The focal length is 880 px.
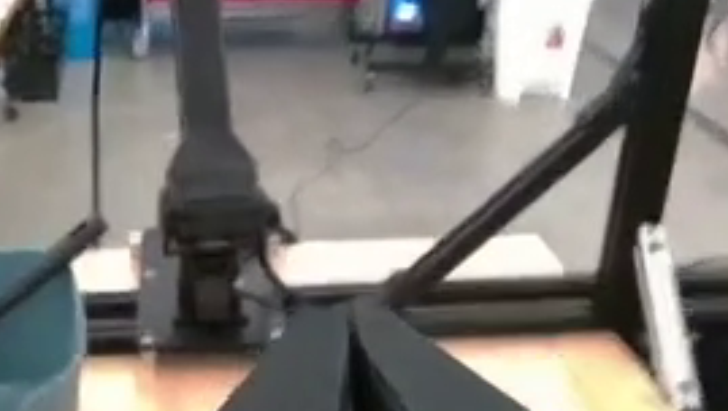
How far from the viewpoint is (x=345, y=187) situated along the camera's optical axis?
124.33 inches

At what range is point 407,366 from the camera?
86 mm

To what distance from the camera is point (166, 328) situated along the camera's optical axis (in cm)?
73.0

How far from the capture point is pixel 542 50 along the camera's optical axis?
4050 mm

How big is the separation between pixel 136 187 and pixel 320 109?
1.095m

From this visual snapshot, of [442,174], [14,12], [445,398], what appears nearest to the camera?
[445,398]

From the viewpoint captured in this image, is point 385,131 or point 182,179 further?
point 385,131

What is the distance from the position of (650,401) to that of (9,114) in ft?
11.084

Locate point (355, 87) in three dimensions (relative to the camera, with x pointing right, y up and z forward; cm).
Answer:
(-5.2, 55.6, 416.2)

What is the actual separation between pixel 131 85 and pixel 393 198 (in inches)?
62.95

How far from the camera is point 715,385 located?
0.843 m

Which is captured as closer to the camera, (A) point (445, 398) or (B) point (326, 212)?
(A) point (445, 398)

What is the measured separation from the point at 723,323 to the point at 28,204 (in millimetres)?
2505

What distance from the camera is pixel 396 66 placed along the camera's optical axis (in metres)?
4.470

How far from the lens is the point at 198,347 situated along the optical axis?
724mm

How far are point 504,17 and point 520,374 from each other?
339.1cm

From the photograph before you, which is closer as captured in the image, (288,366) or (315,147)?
(288,366)

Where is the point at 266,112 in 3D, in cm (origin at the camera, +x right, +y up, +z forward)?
(-43.4, 40.6, 379.3)

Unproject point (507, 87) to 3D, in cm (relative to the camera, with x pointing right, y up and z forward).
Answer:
(63.9, 53.9, 410.2)

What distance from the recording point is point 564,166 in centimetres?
73.4

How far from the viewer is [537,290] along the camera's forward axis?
0.843 metres

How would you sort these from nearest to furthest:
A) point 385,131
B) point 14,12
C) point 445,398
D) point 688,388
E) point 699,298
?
point 445,398 < point 688,388 < point 699,298 < point 14,12 < point 385,131

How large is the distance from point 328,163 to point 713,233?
1.346 meters
